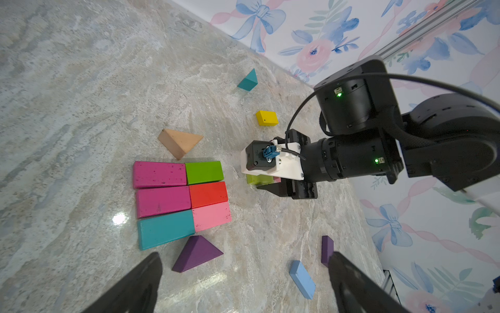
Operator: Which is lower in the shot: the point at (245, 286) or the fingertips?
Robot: The point at (245, 286)
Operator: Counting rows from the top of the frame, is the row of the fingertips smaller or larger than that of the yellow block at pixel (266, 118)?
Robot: Larger
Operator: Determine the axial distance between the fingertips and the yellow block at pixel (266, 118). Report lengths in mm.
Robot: 344 mm
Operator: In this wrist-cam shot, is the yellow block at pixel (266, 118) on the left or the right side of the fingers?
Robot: Right
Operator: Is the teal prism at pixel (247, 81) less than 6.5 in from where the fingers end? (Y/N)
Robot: N
